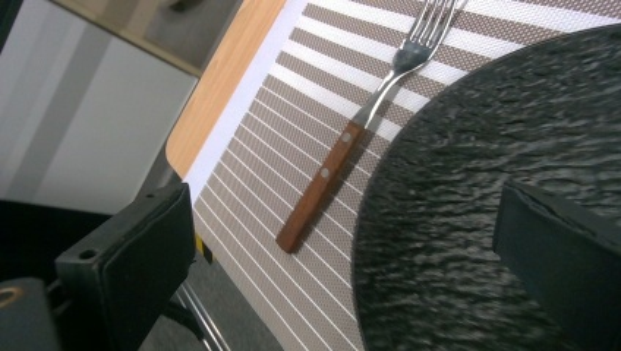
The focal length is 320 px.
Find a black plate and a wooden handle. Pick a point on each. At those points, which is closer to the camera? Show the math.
Black plate: at (523, 123), depth ≈ 14.9 cm
Wooden handle: at (324, 182), depth ≈ 20.8 cm
Compare the depths: 14.9 < 20.8
Answer: black plate
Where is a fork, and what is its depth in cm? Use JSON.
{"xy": [416, 48], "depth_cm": 20.3}
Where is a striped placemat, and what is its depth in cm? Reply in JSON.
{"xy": [330, 68], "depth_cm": 24.0}
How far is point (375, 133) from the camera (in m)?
0.208
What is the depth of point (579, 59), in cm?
13.9
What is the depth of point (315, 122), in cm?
23.7
